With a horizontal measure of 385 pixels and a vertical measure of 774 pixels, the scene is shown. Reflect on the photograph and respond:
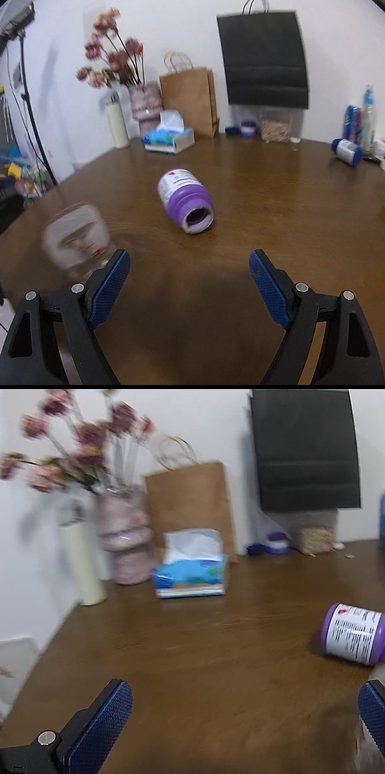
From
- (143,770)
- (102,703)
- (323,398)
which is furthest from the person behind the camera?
(323,398)

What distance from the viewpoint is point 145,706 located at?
0.899ft

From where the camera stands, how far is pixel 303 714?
21.9 cm

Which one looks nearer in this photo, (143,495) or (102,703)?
(102,703)

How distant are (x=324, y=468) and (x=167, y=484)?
37.6 cm

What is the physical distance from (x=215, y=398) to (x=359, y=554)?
1.856ft

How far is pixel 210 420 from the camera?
2.000 feet

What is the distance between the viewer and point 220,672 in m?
0.31

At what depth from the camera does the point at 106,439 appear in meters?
0.47

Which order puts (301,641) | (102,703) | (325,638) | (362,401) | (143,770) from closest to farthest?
(102,703), (143,770), (325,638), (301,641), (362,401)

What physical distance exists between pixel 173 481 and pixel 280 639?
465 mm

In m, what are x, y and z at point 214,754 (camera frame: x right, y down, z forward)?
(0.014, 0.152, 0.201)

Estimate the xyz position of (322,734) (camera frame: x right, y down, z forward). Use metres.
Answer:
(0.112, 0.138, 0.191)

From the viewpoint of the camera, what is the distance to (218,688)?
281 millimetres

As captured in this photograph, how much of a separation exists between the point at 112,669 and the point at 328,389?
2.369 feet

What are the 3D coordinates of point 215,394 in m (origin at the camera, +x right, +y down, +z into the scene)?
(0.035, -0.496, 0.582)

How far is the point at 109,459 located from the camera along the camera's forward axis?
0.54m

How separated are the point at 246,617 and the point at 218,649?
0.09 meters

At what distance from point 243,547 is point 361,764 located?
0.64 metres

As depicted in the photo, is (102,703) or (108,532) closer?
(102,703)

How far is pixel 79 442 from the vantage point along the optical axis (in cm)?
44.8

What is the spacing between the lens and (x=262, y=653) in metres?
0.32

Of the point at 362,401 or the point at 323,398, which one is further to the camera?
the point at 362,401
